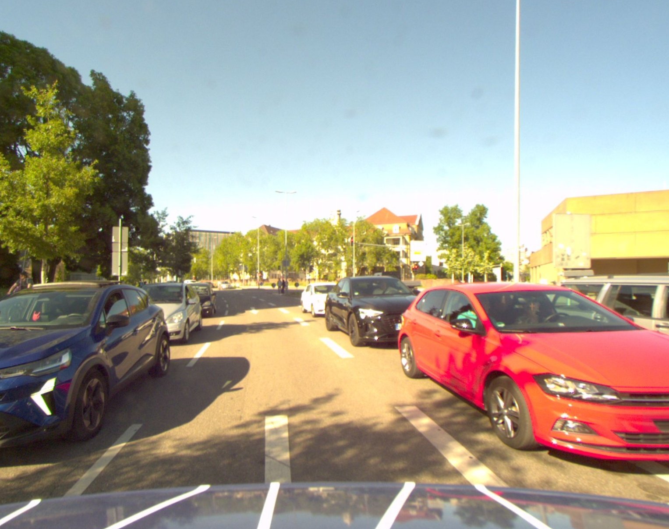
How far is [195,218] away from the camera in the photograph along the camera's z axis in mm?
31535

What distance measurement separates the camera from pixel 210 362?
26.4 ft

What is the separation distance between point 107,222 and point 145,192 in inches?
203

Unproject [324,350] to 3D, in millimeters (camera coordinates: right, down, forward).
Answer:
(-322, 2049, 9361)

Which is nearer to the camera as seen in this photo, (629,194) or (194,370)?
(194,370)

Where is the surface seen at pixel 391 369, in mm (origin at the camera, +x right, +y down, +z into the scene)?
(961, 1926, 7434)

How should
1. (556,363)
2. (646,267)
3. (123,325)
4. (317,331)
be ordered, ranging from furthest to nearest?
(646,267)
(317,331)
(123,325)
(556,363)

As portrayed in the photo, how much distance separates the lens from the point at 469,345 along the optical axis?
4.24 meters

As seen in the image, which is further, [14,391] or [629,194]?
[629,194]

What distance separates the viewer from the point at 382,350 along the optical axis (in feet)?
30.3

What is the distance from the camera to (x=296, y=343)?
34.4ft

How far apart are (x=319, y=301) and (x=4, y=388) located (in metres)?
13.6

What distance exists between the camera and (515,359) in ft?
12.4

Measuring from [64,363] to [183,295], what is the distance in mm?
7290

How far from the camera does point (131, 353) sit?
4.77 metres

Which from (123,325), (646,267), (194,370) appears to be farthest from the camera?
(646,267)

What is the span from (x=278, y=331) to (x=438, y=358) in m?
8.51

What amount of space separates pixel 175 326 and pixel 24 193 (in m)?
4.82

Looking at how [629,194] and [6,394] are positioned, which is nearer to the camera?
[6,394]

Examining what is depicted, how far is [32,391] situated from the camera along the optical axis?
9.83ft

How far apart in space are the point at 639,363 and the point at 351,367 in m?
4.55

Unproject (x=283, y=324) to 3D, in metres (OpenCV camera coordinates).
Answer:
(-2.07, 2.29, 14.91)

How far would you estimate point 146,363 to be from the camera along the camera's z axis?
5.44 metres
